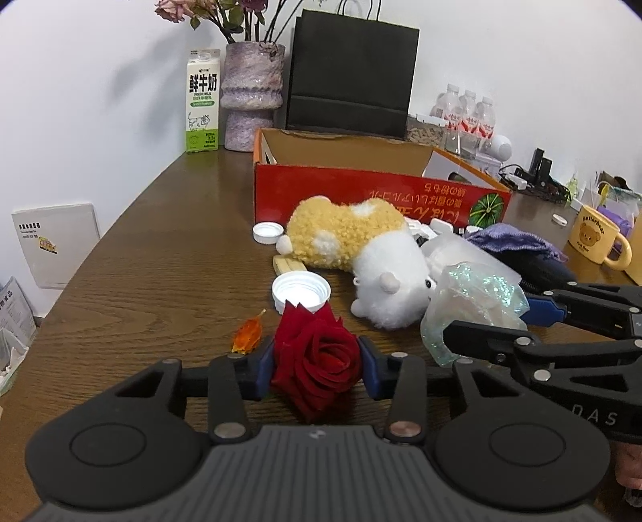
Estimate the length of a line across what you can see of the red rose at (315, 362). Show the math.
True span: about 4.4 cm
Edges: (280, 321), (342, 392)
Span in pixels = sqrt((342 - 280)^2 + (392 - 321)^2) = 94 px
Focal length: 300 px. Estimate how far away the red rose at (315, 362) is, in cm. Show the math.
Distance = focal length * true span / span in pixels = 300 * 4.4 / 94 = 14.0 cm
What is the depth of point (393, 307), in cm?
18.9
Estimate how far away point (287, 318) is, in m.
0.143
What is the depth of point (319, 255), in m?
0.239
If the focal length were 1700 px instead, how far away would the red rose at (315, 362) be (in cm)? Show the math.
Distance = focal length * true span / span in pixels = 1700 * 4.4 / 94 = 79.6 cm
